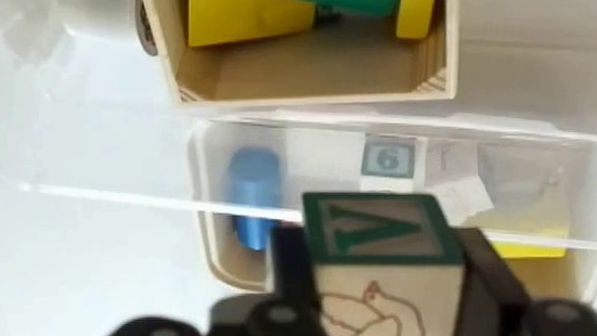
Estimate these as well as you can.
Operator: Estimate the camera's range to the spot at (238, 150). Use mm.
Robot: Around 464 mm.
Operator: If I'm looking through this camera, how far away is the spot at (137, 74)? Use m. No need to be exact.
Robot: Close to 0.44 m.
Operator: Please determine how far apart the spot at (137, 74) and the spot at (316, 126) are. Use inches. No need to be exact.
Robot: Looks like 4 in.
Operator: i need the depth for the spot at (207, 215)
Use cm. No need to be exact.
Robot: Roughly 48 cm.
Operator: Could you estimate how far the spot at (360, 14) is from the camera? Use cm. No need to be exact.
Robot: The spot at (360, 14) sits about 41 cm away.
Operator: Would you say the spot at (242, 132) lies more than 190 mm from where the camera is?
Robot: yes
